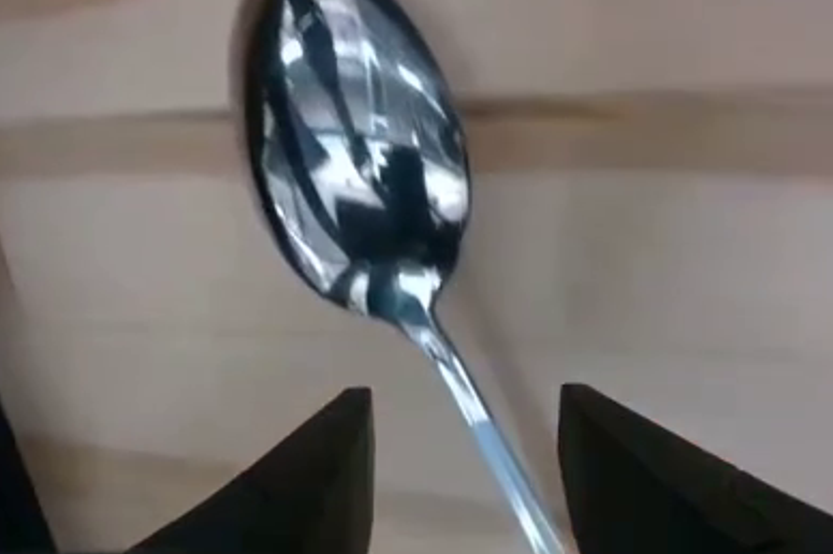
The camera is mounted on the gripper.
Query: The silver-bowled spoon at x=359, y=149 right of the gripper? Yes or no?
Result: No
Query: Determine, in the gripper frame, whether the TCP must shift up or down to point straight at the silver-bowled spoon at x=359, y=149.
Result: up
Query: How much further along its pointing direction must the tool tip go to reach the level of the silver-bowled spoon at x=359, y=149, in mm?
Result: 13
